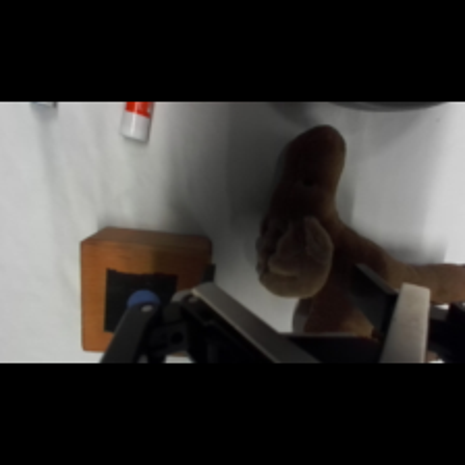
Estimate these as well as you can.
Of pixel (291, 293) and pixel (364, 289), pixel (364, 289) is higher.
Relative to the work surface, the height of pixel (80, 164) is 0.0 centimetres.
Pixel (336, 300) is 4.5 centimetres above the work surface.
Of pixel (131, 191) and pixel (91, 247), pixel (91, 247) is higher.
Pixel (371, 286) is 9.8 centimetres above the work surface.
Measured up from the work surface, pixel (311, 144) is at 3.8 centimetres.
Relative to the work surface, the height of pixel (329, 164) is 4.3 centimetres.
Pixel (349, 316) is 5.1 centimetres above the work surface.
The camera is 20.6 centimetres above the work surface.
